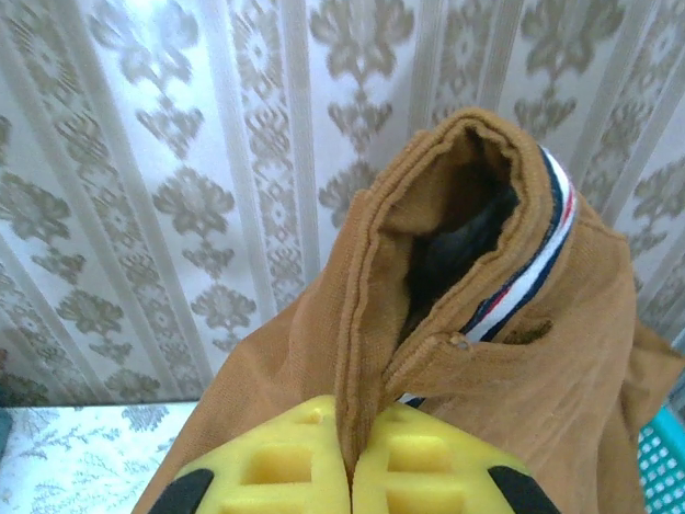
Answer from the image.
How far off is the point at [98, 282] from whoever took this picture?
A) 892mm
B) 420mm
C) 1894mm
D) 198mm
B) 420mm

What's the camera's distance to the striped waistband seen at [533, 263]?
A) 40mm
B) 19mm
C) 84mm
C) 84mm

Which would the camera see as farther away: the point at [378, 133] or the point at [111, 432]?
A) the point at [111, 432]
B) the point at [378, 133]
A) the point at [111, 432]

